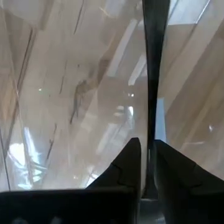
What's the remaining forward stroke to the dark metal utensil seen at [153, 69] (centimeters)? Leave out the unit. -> 2.2
